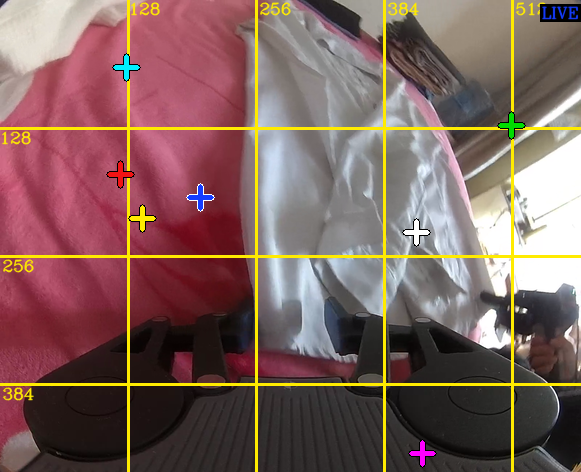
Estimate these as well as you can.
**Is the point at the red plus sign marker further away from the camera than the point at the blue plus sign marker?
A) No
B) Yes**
A) No

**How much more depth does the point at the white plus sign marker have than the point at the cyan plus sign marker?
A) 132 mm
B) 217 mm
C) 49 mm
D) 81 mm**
A) 132 mm

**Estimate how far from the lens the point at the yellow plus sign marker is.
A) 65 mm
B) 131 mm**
B) 131 mm

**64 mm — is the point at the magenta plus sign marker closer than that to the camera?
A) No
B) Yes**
B) Yes

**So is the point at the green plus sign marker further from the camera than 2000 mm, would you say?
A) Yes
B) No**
B) No

